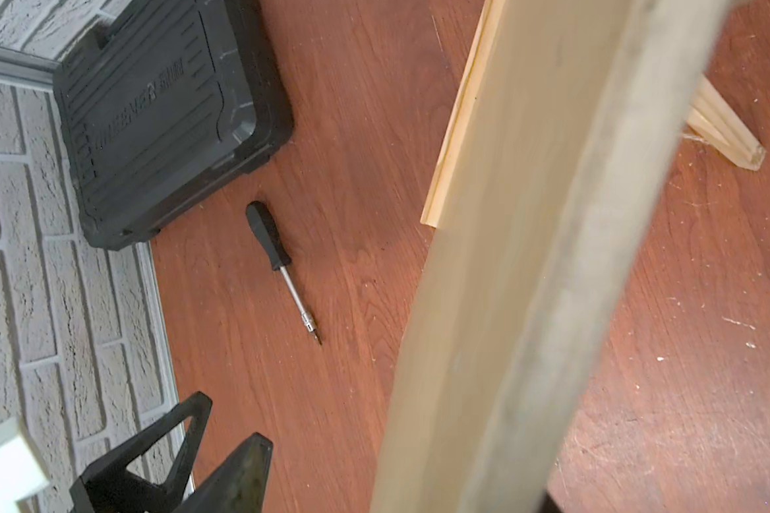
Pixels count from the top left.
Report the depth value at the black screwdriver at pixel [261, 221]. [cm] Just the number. 53.2
